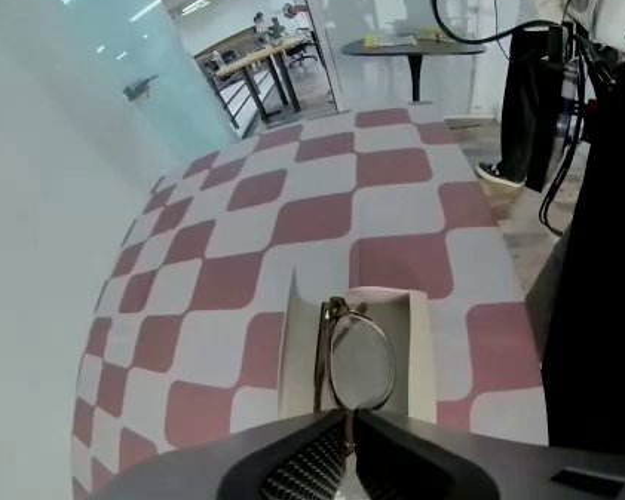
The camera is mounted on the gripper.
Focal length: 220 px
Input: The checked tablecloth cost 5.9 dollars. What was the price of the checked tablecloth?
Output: The checked tablecloth cost 5.9 dollars.
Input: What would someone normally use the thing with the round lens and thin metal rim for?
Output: It looks like a pair of glasses, which people wear to help them see.
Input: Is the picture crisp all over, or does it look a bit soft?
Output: It looks a bit soft, with little fine detail in the background.
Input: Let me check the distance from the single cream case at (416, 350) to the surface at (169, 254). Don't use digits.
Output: Three hundred thirty millimetres.
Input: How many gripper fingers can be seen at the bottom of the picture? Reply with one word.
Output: Two
